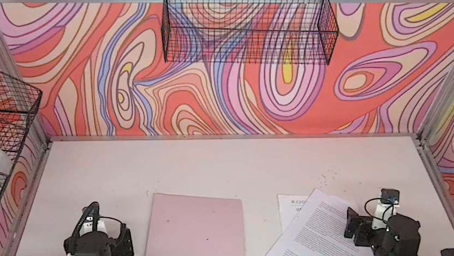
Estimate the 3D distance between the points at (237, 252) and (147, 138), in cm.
51.1
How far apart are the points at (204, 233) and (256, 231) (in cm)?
13.2
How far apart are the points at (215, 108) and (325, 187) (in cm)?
39.7
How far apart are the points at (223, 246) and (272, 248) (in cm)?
11.9
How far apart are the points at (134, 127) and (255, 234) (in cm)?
51.6
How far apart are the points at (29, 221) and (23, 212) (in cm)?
8.8
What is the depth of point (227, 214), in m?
1.049
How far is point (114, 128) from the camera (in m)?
1.254
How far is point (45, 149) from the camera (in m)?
1.243
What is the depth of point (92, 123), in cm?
123.3
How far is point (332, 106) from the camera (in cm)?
120.7
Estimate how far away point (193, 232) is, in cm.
100.7
